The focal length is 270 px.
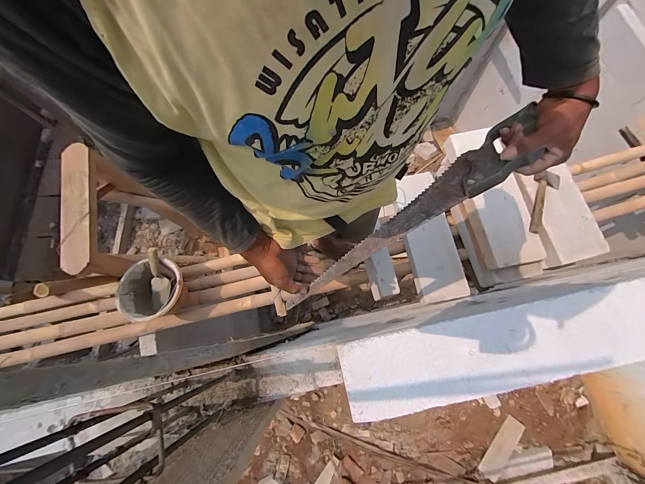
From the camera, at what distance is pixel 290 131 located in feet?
0.640

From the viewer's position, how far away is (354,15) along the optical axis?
0.493 feet

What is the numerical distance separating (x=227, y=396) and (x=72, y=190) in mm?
1163

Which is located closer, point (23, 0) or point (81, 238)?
point (23, 0)

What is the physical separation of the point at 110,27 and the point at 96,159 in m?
1.382

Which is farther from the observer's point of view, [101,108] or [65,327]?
[65,327]

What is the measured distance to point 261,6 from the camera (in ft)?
0.432

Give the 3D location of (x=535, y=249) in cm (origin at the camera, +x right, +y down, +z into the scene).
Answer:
(84.9, 3.2, 109.1)

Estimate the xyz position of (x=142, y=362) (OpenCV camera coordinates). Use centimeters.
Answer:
(-14.7, 9.8, 22.3)

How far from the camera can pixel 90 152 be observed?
1.180 m

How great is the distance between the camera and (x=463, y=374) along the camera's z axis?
0.867 ft

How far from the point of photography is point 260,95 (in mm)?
167

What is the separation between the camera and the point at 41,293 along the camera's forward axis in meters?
0.933

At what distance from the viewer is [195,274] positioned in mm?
1400

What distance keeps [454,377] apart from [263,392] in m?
0.316

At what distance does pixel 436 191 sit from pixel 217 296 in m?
1.137

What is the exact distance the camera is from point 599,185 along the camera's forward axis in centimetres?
166.4

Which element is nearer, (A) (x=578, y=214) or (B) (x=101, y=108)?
(B) (x=101, y=108)

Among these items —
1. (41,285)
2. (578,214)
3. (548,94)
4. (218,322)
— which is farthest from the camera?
(218,322)

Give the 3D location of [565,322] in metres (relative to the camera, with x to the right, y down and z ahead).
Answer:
(0.243, 0.081, 0.273)

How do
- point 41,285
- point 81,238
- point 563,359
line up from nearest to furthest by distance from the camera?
1. point 563,359
2. point 41,285
3. point 81,238

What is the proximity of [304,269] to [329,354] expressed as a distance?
0.185 meters

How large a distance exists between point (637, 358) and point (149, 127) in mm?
501
